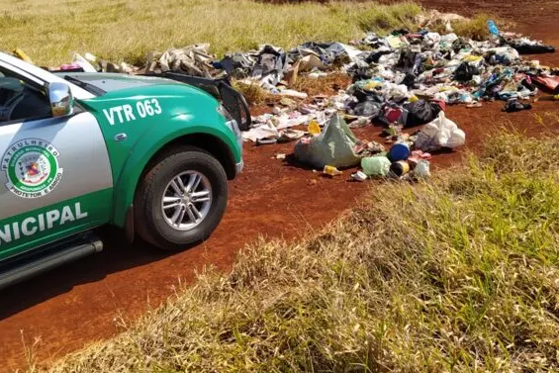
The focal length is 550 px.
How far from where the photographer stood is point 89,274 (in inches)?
166

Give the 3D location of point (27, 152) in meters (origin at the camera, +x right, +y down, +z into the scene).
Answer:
(-1.58, -0.21, 3.40)

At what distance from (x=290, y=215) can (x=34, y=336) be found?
2.44 meters

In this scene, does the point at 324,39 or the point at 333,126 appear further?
the point at 324,39

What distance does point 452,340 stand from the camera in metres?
2.80

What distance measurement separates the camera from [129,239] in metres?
4.04

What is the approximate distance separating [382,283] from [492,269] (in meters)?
0.64

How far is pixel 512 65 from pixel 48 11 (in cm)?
1863

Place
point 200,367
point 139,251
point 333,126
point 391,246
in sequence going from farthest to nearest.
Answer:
point 333,126, point 139,251, point 391,246, point 200,367

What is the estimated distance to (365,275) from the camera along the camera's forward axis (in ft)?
11.0

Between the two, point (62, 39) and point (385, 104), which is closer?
point (385, 104)

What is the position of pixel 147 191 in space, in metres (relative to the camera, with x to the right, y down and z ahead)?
(-0.97, 0.04, 4.02)

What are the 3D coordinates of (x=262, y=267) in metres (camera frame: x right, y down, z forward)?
(-0.12, 0.56, 3.74)

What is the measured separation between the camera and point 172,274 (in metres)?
4.15

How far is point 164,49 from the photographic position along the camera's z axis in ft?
36.8

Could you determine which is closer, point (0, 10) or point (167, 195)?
point (167, 195)

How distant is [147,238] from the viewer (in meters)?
4.16

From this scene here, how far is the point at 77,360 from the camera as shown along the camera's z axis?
9.82 feet

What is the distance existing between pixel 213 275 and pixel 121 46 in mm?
9063

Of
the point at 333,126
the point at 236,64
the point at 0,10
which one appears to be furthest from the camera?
the point at 0,10

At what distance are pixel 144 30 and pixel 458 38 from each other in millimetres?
7433

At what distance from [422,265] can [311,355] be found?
97 cm

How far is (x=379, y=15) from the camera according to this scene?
14.7m
